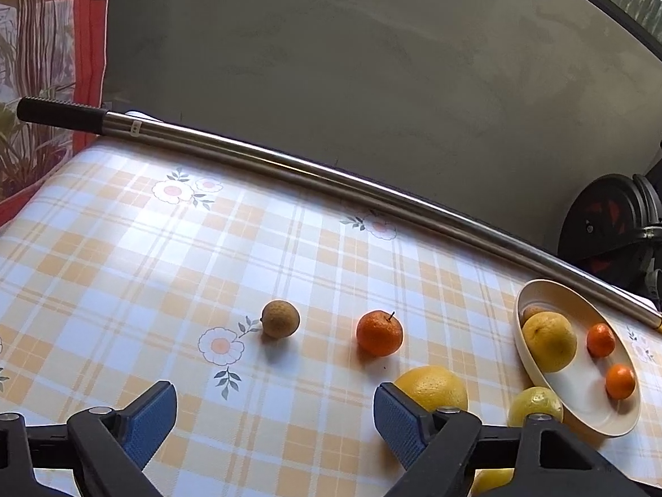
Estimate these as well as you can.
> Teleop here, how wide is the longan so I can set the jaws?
2.8 centimetres
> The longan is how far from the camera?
28.8 centimetres
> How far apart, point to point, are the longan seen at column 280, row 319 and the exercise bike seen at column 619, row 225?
131.8 centimetres
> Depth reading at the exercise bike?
99.1 centimetres
